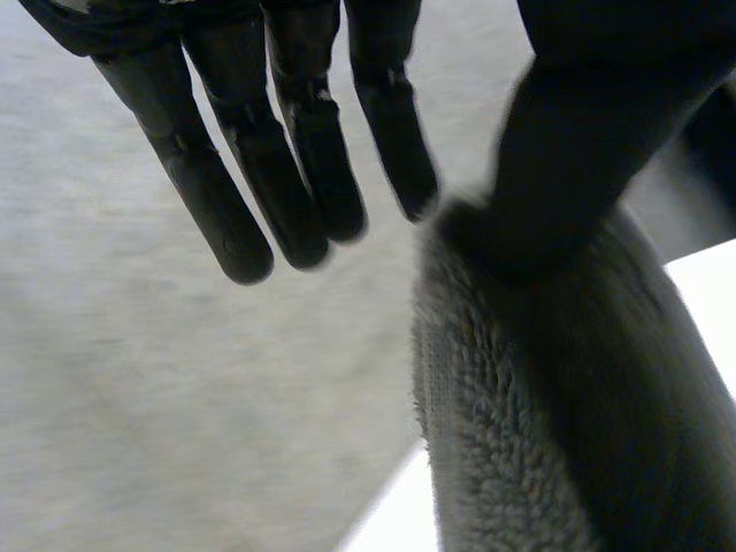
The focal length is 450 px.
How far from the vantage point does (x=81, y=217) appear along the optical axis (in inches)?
24.46

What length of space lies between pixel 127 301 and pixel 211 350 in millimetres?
130

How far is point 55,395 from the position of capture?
54.5 centimetres

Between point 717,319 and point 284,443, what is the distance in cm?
55.3

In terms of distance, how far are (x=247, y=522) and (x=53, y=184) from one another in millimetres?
532

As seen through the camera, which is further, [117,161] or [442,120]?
[442,120]

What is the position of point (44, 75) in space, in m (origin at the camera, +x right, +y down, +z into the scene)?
(-0.479, -0.302, 0.660)

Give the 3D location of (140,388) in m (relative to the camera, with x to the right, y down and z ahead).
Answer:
(-0.299, 0.142, 0.588)

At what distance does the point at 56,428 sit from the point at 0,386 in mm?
79

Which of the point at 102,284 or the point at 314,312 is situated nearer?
the point at 102,284

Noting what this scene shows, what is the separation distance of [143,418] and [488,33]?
123.0 centimetres

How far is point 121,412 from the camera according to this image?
1.870 ft

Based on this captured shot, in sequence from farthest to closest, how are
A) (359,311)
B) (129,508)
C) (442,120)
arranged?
(442,120), (359,311), (129,508)

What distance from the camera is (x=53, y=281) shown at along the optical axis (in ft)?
1.91

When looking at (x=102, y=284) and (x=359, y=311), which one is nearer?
(x=102, y=284)

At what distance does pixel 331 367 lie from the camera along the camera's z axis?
0.72 metres

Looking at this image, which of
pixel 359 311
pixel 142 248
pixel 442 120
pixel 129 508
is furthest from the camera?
pixel 442 120

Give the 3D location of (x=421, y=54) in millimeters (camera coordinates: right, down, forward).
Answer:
(124, -535, 1066)

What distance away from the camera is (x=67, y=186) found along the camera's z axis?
2.051 ft

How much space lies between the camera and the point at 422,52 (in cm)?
107.2

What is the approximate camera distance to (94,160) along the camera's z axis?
2.142 ft

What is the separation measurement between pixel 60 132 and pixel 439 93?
0.77 meters

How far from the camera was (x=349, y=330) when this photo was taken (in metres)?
0.75
